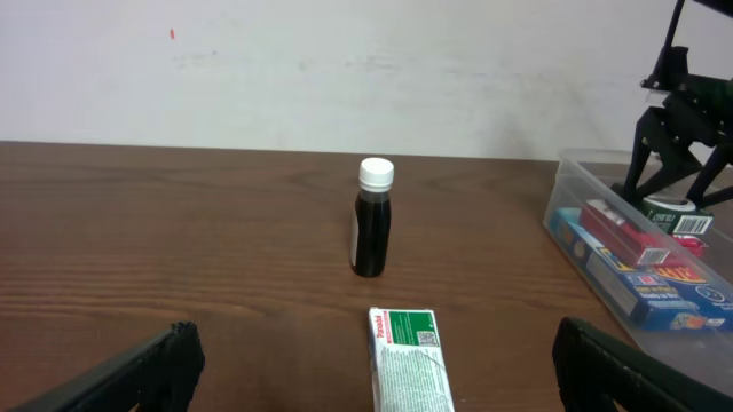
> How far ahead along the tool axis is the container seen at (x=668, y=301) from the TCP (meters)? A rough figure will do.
0.17 m more.
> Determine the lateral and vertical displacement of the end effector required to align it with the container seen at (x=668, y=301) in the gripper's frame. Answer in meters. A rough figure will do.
It's 0.25 m to the right and 0.14 m down.
